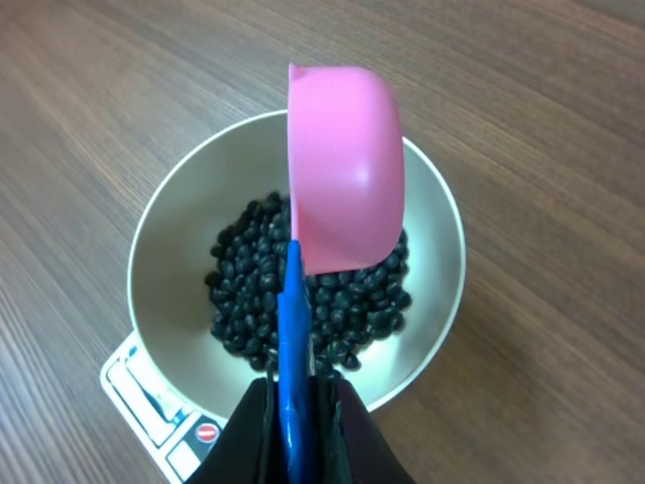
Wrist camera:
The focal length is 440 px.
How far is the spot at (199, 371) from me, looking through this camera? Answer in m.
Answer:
0.222 m
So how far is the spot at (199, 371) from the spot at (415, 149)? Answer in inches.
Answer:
6.2 in
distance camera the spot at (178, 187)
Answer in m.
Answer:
0.245 m
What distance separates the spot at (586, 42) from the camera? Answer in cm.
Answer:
34.9 cm
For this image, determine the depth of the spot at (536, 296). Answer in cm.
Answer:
28.3 cm
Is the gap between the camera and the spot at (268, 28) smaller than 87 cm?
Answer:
yes
